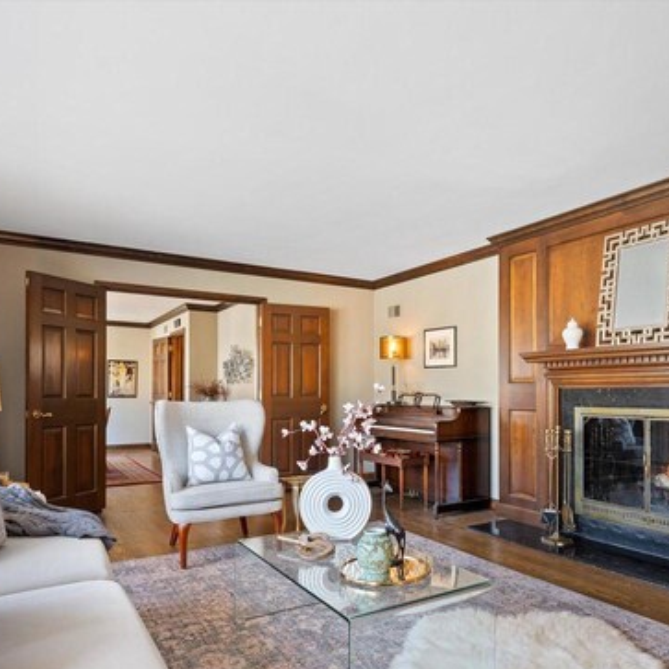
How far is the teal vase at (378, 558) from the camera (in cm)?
210.7
